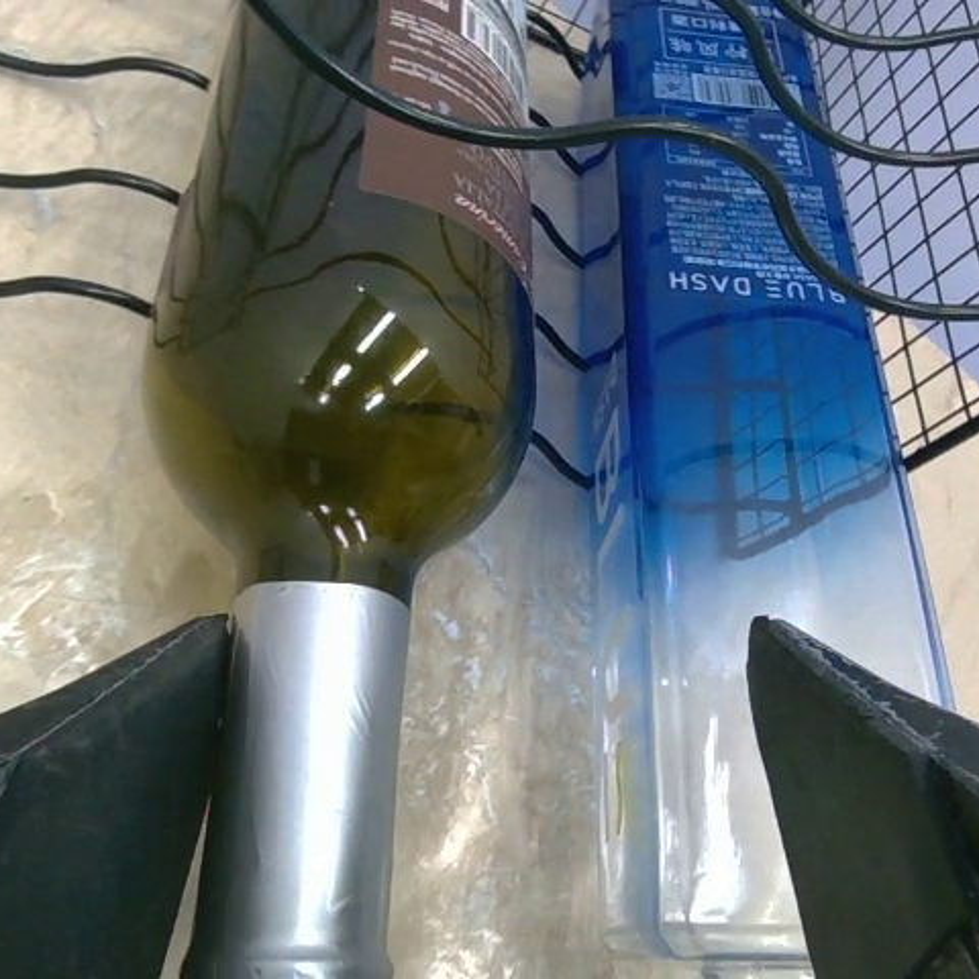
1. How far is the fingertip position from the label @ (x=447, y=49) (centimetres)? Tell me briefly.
The label @ (x=447, y=49) is 11.6 centimetres away.
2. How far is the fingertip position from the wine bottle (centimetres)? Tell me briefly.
The wine bottle is 5.3 centimetres away.
